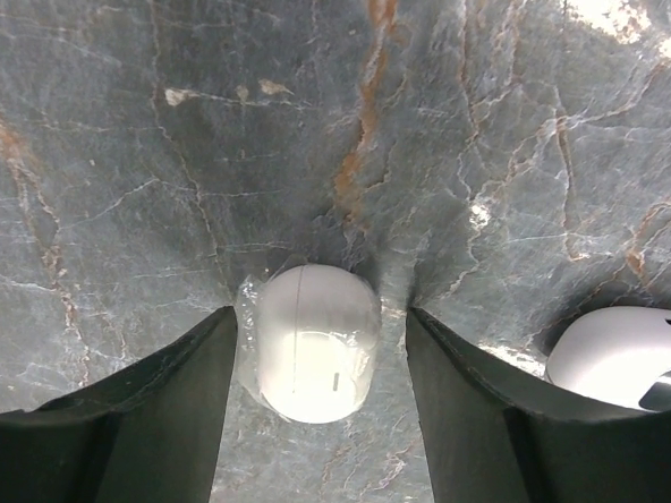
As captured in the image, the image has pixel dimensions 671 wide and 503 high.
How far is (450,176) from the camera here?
11.9 cm

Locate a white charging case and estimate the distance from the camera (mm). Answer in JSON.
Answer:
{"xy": [313, 356], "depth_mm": 130}

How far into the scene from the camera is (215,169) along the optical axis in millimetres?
124

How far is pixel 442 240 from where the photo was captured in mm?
132

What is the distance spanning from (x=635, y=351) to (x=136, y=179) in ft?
0.497

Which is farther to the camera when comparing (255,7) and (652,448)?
(255,7)

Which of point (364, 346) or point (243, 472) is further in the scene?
point (243, 472)

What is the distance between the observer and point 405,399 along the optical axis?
0.184 m

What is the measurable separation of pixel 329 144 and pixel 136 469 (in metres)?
0.084

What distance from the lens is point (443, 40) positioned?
9.9 cm

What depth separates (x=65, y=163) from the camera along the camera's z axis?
4.99 inches

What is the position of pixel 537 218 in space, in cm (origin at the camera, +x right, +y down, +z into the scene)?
(5.7, -0.9, 12.5)

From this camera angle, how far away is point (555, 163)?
11.5 centimetres

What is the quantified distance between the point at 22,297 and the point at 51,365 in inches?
1.69

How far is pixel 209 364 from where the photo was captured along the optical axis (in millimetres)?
111

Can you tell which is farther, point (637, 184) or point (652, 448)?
point (637, 184)

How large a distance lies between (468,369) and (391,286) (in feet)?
0.185

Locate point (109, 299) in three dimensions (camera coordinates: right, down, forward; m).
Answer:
(-0.084, 0.018, 0.161)
